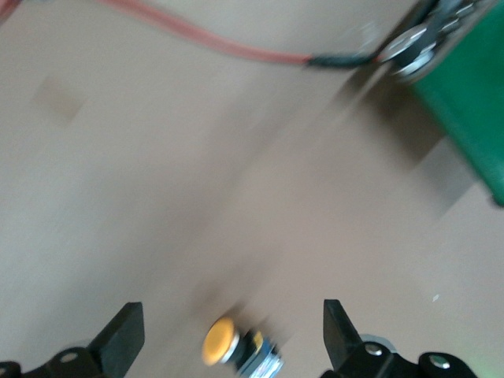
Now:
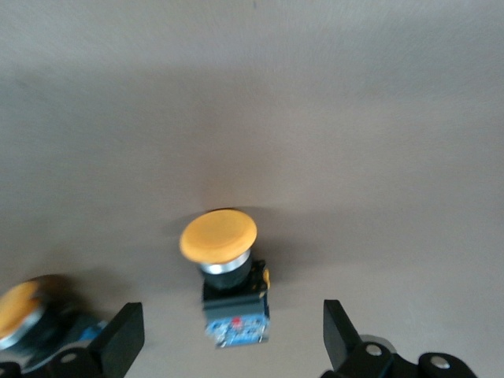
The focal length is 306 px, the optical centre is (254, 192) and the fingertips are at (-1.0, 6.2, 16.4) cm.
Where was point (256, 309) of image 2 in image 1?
[261, 357]
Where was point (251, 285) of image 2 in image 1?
[250, 349]
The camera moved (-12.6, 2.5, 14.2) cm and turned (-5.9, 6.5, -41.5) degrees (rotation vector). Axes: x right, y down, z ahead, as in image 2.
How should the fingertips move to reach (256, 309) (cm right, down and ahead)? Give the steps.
In image 1: (261, 357)
Lens distortion: small
Without the rotation = (261, 357) rotated by (5.9, -6.5, 41.5) degrees = (131, 277)
Shift in x = 131 - 256 = -125 px
Pixels from centre = 131 - 254 = -123 px
Depth = (focal length * move right - pixels from centre * move ahead) / shift = (306 * (-12.6) - (-123) * 14.2) / (-125) = (-3855.6 - (-1746.6)) / (-125) = -2109 / (-125) = 16.9 cm
Right of the camera = (x - centre x) * depth / focal length = (256 - 254) * 16.9 / 306 = 0.1 cm
Down from the camera = (y - centre y) * depth / focal length = (309 - 192) * 16.9 / 306 = 6.5 cm
From the fingertips = (right, down, depth) - fingertips = (0.1, 6.5, 16.9) - (-1.0, 6.2, 16.4) = (1.1, 0.3, 0.5) cm
Between the fingers? yes
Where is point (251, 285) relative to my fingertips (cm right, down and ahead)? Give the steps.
In image 1: (250, 349)
Lens distortion: small
Without the rotation = (250, 349) rotated by (5.9, -6.5, 41.5) degrees = (128, 264)
Shift in x = 128 - 251 = -123 px
Pixels from centre = 128 - 254 = -126 px
Depth = (focal length * move right - pixels from centre * move ahead) / shift = (306 * (-12.6) - (-126) * 14.2) / (-123) = (-3855.6 - (-1789.2)) / (-123) = -2066.4 / (-123) = 16.8 cm
Right of the camera = (x - centre x) * depth / focal length = (251 - 254) * 16.8 / 306 = -0.2 cm
Down from the camera = (y - centre y) * depth / focal length = (285 - 192) * 16.8 / 306 = 5.1 cm
From the fingertips = (right, down, depth) - fingertips = (-0.2, 5.1, 16.8) - (-1.0, 6.2, 16.4) = (0.8, -1.1, 0.4) cm
Between the fingers? maybe
